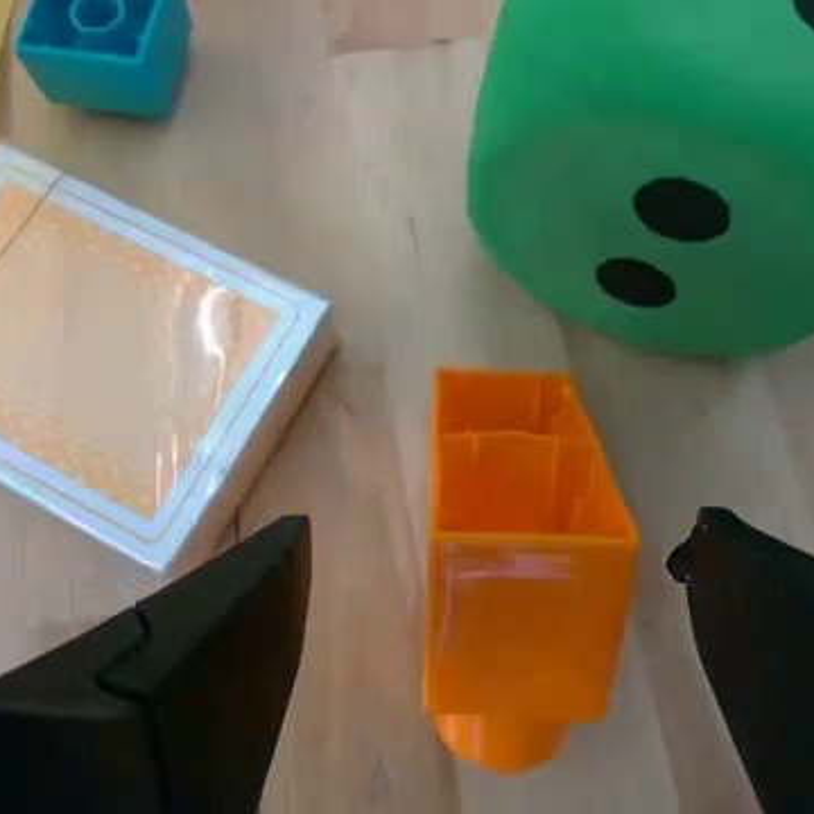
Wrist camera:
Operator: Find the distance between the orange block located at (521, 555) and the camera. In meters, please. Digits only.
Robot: 0.108
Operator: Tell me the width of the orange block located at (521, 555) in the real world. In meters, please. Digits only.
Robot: 0.031
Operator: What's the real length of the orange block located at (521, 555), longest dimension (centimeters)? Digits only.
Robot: 7.5
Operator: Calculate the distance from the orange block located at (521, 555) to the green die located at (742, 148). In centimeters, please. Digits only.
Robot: 7.0
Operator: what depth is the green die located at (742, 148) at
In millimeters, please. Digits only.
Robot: 111
